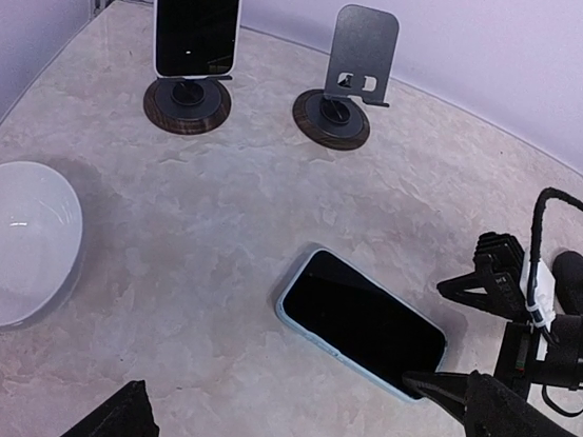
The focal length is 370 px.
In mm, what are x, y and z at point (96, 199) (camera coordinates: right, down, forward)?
(-168, -16, 292)

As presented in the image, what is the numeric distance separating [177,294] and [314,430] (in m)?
0.147

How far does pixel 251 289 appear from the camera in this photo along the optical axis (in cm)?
29.4

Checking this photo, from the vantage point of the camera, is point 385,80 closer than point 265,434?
No

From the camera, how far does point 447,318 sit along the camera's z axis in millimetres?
331

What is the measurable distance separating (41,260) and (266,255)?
0.605 ft

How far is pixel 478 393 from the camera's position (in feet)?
0.278

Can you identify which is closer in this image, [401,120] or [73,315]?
[73,315]

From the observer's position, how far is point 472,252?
38.4 cm

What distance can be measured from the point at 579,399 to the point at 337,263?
1.199 ft

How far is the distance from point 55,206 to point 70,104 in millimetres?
160

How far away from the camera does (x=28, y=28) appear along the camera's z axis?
330 millimetres

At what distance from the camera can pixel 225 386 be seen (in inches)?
9.81

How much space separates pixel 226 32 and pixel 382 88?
0.555 feet

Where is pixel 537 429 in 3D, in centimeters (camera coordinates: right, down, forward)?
(5.2, 4.5, 5.8)

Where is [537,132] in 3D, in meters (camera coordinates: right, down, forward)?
(0.448, -0.159, 0.567)

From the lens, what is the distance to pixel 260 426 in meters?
0.241

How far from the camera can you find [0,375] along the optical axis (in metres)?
0.198

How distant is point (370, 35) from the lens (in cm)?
32.8

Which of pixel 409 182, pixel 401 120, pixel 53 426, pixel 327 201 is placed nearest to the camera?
pixel 53 426

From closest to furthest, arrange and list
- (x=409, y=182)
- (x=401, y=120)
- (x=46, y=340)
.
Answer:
(x=46, y=340) < (x=409, y=182) < (x=401, y=120)

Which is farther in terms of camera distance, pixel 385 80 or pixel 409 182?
pixel 409 182

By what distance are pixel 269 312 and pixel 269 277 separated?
0.030 meters
